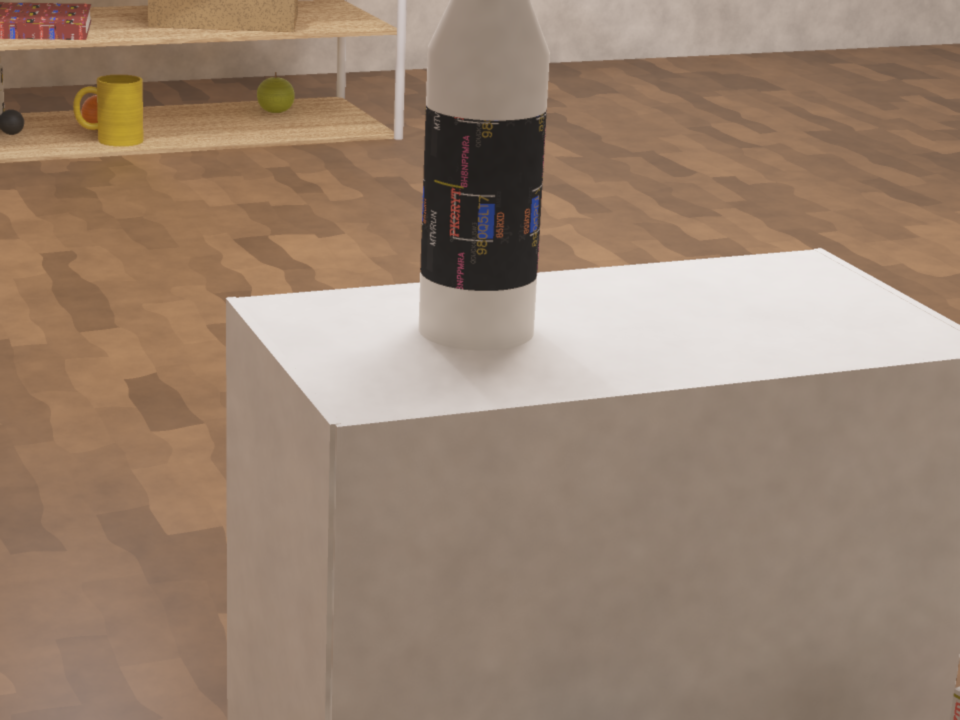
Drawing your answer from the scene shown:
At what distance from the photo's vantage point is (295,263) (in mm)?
2492

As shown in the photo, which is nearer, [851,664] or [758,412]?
[758,412]

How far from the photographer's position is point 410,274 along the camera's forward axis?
2469 mm

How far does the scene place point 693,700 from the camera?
127.0cm

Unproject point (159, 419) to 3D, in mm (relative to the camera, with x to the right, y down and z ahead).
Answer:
(-330, 61, 1983)

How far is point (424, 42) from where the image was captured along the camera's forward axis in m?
3.631

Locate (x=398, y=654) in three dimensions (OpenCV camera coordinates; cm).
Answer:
(-4.9, 17.9, 117.0)

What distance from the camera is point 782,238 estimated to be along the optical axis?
2.694 meters

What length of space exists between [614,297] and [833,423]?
7.48 inches

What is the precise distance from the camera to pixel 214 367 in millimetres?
2129

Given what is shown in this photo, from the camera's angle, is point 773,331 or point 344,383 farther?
point 773,331

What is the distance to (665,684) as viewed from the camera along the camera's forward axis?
4.121 feet

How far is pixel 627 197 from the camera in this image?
112.56 inches

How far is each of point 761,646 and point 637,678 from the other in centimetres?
9.1

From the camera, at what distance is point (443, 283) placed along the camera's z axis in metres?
1.221

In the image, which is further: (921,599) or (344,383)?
(921,599)

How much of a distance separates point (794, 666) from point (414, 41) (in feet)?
8.160

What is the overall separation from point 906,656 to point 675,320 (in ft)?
0.930

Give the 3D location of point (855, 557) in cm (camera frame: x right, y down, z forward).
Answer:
(24.9, 13.1, 128.0)

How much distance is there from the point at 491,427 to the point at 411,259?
140.4cm

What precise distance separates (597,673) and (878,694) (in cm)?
22.5
